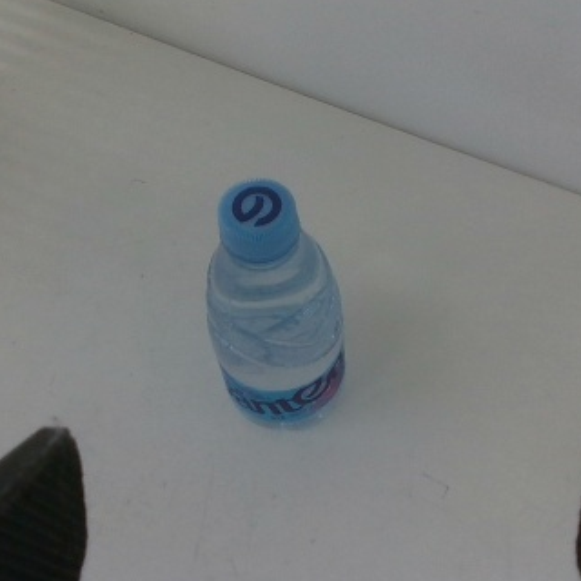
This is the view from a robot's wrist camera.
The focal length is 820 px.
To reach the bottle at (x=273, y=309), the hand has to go left.
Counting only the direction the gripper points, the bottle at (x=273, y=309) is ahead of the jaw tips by 216mm.
